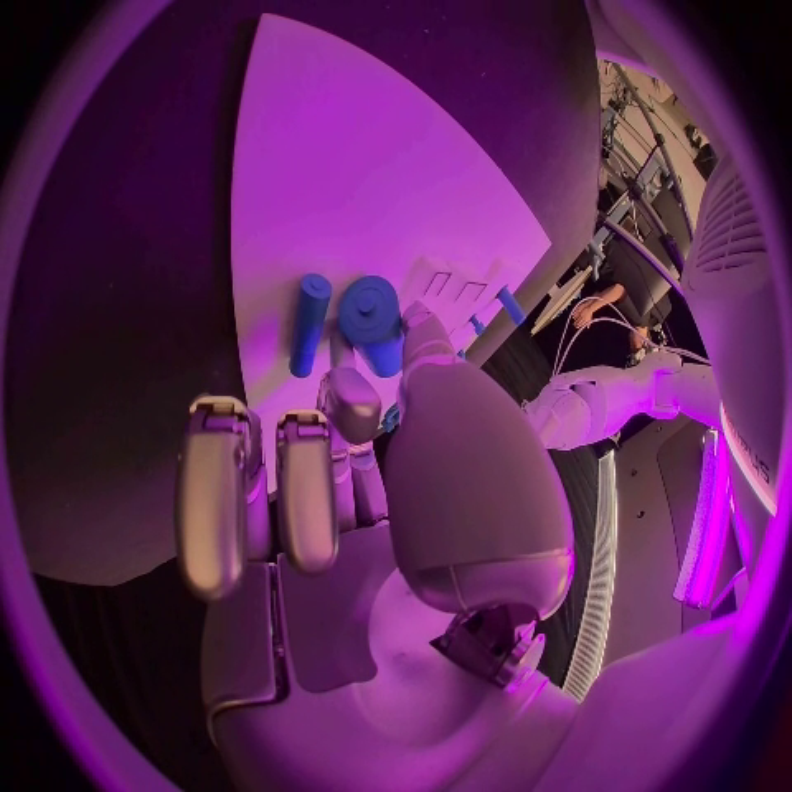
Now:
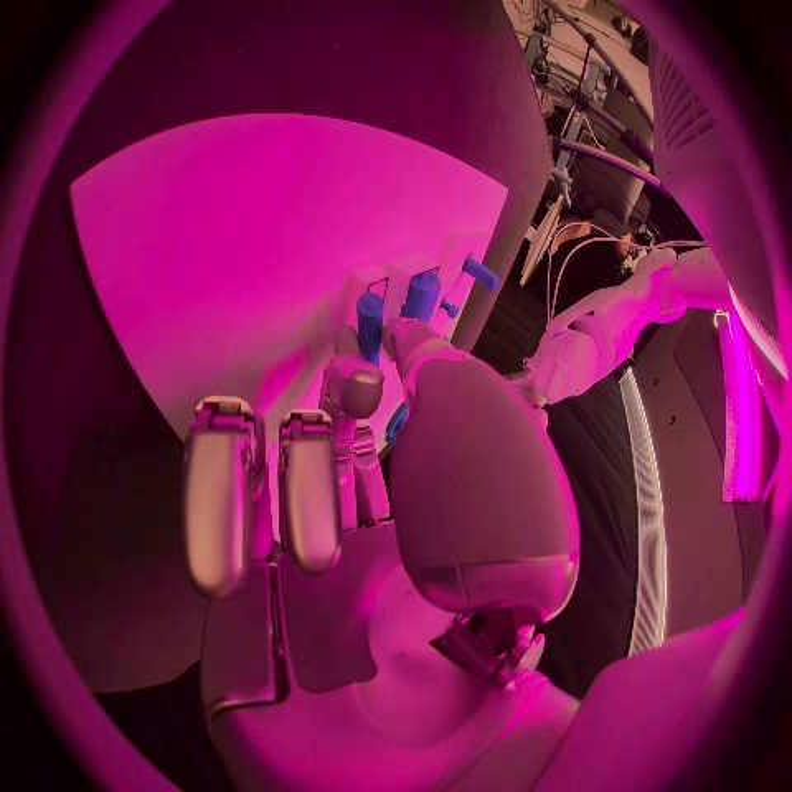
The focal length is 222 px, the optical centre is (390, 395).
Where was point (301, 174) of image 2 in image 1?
[425, 154]
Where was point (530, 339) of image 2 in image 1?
[527, 387]
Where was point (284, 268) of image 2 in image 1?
[383, 221]
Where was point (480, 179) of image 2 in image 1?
[534, 225]
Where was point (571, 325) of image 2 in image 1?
[572, 387]
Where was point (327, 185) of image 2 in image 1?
[437, 174]
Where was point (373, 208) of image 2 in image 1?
[458, 211]
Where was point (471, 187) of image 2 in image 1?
[525, 229]
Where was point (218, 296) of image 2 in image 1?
[328, 212]
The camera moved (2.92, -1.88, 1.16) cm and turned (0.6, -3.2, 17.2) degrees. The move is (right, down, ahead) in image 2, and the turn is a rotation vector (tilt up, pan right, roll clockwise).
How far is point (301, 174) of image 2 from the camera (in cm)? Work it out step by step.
Match in image 1: (425, 154)
Lens distortion: too large to triangulate
Estimated depth ≈ 6.8 cm
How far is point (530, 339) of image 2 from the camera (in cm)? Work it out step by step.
Match in image 1: (527, 387)
Lens distortion: too large to triangulate
Estimated depth ≈ 159.3 cm
